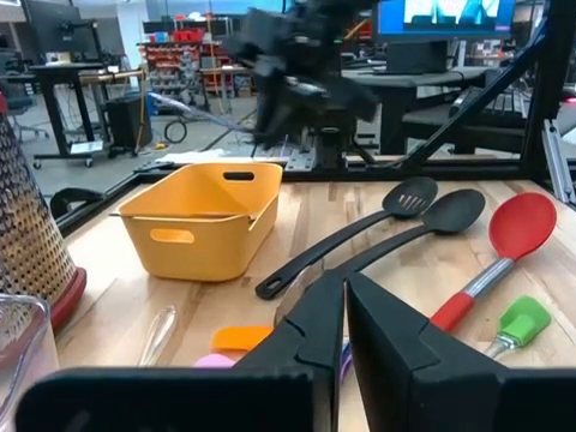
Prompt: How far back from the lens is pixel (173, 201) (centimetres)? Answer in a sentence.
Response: The depth at pixel (173, 201) is 52.0 cm.

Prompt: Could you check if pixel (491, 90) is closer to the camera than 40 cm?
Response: No.

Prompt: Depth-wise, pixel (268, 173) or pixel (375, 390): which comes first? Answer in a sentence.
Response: From the camera's viewpoint, the closer of pixel (268, 173) and pixel (375, 390) is pixel (375, 390).

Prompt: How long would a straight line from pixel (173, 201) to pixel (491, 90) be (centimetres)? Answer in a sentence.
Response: Going straight from pixel (173, 201) to pixel (491, 90) covers 59.6 cm.

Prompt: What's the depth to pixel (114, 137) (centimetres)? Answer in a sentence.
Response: Pixel (114, 137) sits 447.7 cm from the camera.

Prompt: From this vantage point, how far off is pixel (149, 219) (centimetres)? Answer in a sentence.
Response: The estimated depth of pixel (149, 219) from the camera is 39.4 cm.

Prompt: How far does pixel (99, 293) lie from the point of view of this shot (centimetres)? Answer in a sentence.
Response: Along the camera's viewing axis, pixel (99, 293) is 42.0 cm out.

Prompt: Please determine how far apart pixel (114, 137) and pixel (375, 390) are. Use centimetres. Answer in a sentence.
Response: Pixel (114, 137) and pixel (375, 390) are 490.6 cm apart.

